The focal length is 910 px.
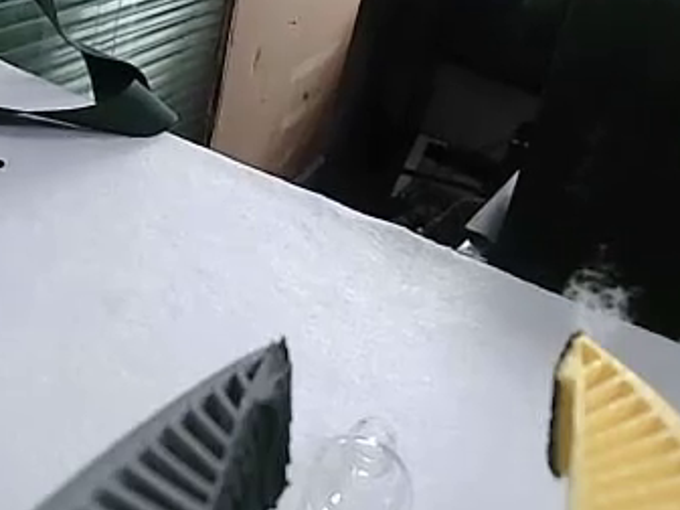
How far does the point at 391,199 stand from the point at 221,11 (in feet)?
2.785

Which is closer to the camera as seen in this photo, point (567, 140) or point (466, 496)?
point (466, 496)

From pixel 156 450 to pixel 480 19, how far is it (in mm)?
1782

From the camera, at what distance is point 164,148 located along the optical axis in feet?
1.764

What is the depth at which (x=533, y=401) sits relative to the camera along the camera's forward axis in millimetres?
430

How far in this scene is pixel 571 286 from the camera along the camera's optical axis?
667 mm

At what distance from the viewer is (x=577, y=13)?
1.776 feet

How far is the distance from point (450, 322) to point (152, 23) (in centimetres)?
59.6

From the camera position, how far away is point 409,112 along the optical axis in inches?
75.44

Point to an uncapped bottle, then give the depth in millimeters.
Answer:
[353,488], 342 millimeters

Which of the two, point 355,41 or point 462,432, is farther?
point 355,41

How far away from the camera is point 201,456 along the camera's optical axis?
10.9 cm

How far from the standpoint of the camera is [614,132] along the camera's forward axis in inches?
22.77

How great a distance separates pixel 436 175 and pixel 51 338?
1.537 metres

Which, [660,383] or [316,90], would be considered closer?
[660,383]

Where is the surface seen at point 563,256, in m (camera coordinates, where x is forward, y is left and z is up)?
(0.665, -0.163, -0.001)

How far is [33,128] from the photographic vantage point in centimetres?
51.9

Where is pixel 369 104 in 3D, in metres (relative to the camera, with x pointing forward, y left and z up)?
(1.699, -0.055, 0.283)
